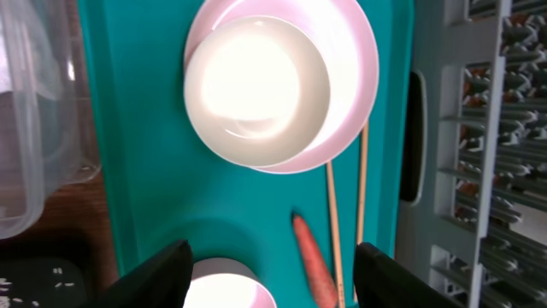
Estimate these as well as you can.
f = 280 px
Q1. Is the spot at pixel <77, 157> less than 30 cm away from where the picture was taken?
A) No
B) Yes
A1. B

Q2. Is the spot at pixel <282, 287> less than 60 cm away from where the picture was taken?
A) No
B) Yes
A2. B

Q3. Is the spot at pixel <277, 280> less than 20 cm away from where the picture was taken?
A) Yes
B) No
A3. B

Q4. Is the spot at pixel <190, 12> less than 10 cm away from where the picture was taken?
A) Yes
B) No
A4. B

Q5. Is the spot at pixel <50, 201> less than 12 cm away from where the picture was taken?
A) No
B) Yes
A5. A

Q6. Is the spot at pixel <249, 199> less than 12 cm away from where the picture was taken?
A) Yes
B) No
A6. B

